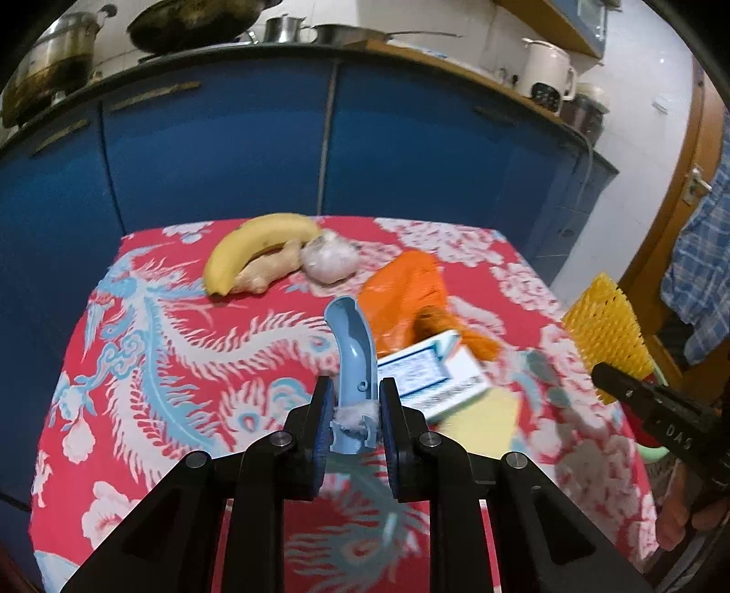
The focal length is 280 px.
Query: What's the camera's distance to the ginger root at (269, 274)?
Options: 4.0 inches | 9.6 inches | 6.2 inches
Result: 9.6 inches
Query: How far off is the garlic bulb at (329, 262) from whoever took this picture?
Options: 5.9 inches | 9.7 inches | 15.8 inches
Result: 9.7 inches
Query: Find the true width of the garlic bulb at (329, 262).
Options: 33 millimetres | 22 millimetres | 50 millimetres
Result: 50 millimetres
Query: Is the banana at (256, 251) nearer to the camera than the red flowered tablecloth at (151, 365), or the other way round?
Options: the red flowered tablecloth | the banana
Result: the red flowered tablecloth
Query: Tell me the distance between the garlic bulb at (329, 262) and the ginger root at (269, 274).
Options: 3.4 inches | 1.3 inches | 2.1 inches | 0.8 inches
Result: 2.1 inches
